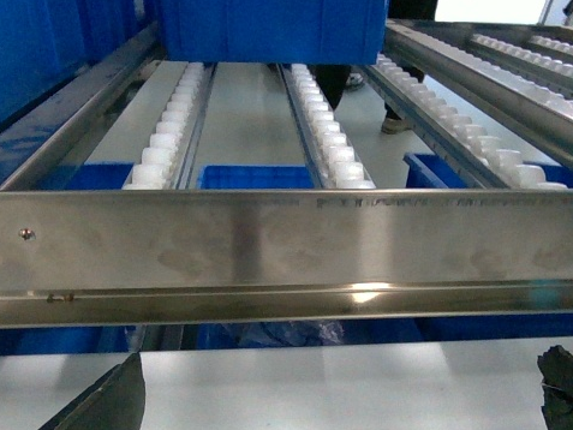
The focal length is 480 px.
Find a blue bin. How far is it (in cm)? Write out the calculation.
Pixel: (308, 18)
Opposite edges: (159, 18), (385, 18)
Apparent size = 385 - 159 = 226 px
True size ~ 32.5 cm
Depth = focal length * true size / apparent size = 480 * 32.5 / 226 = 69.0 cm
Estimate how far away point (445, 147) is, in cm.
50.1
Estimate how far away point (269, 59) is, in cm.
73.3
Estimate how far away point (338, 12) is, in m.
0.69
